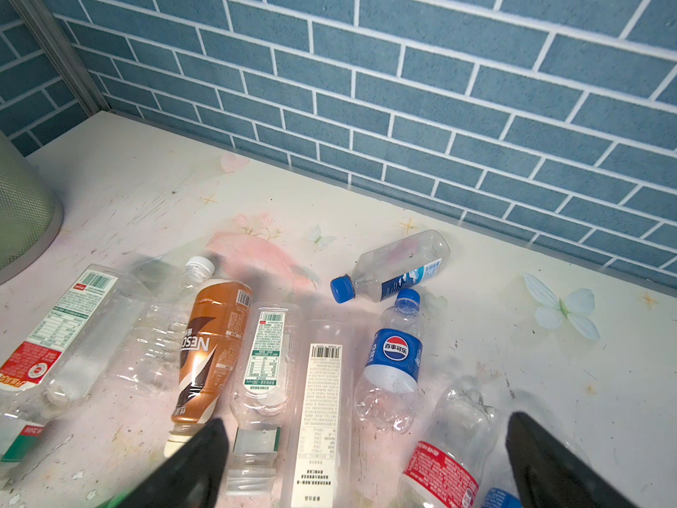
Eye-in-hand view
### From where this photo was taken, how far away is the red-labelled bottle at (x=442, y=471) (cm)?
Depth: 23.2 cm.

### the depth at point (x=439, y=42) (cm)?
It's 34.0 cm away.

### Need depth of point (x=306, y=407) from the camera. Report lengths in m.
Roughly 0.264 m.

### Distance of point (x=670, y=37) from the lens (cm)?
25.5 cm from the camera.

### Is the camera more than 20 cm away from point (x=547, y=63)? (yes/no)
yes

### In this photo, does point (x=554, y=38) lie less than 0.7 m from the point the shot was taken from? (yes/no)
yes

